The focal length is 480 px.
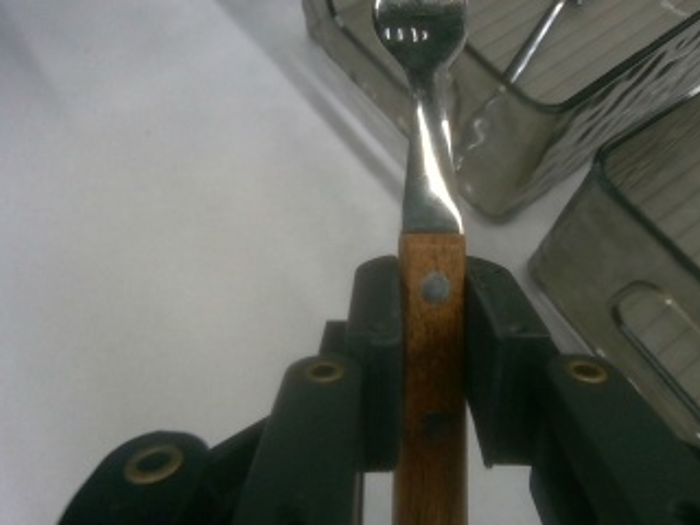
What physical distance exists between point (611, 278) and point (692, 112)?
0.07 metres

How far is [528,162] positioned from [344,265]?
0.09 meters

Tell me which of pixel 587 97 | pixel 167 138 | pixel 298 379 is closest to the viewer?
pixel 298 379

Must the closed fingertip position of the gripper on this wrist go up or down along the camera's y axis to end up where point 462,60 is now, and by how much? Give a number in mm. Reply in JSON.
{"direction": "up", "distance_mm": 71}

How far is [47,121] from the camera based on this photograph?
0.24 meters

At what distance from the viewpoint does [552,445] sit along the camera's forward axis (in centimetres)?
6.4

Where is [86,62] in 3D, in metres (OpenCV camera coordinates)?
(-0.135, -0.104, 0.255)

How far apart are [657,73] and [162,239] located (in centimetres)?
20.6

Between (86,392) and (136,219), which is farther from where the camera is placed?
(136,219)

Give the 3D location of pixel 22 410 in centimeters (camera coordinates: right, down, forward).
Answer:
(-12.3, 5.6, 18.8)

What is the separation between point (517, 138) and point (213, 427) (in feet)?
0.49

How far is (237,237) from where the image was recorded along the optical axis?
211 mm

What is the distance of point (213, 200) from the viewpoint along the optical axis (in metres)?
0.22

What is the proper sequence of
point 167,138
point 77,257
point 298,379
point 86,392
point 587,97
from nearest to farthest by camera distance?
point 298,379, point 587,97, point 86,392, point 77,257, point 167,138

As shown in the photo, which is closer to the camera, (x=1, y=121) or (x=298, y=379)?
(x=298, y=379)

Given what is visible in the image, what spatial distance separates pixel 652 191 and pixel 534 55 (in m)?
0.09

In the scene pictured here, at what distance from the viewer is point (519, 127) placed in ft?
0.48

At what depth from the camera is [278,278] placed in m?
0.20

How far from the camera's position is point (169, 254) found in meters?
0.21

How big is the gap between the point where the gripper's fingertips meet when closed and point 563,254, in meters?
0.08

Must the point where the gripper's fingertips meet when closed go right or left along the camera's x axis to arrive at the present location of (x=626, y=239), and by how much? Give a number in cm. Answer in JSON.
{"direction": "right", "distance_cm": 6.2}

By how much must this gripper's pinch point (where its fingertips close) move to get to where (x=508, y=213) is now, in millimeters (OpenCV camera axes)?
(50, -28, 88)

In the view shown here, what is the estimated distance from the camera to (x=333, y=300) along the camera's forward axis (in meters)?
0.20

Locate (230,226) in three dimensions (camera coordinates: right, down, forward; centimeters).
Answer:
(-5.2, -1.6, 21.4)

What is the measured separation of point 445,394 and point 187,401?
133mm

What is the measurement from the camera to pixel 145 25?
0.865 feet

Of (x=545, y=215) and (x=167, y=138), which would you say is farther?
(x=167, y=138)
